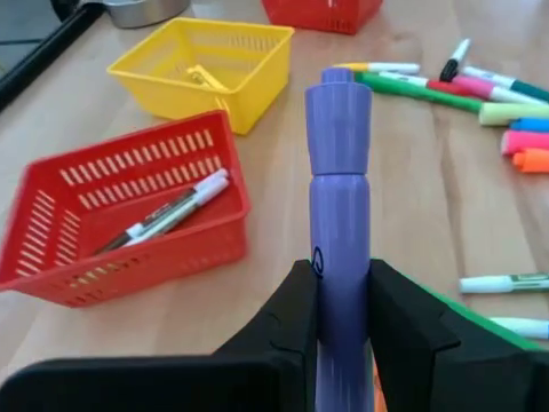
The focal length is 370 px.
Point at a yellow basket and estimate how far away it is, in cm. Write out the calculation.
Location: (240, 50)
Endpoints: (111, 65), (286, 82)
Span in the image = √((286 - 111)² + (82 - 65)²) = 176 px
Real span ≈ 17.3 cm
Depth = focal length · real span / span in the image = 370 · 17.3 / 176 = 36.4 cm
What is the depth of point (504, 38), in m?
0.41
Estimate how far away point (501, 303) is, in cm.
22.2
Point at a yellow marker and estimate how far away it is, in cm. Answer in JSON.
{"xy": [400, 68], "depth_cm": 38.0}
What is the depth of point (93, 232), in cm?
29.8
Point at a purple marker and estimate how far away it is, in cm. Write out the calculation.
Location: (337, 98)
Endpoints: (311, 240), (368, 239)
Span in the image = √((368 - 311)² + (240 - 239)²) = 57 px
Real span ≈ 1.5 cm
Depth = focal length · real span / span in the image = 370 · 1.5 / 57 = 9.7 cm
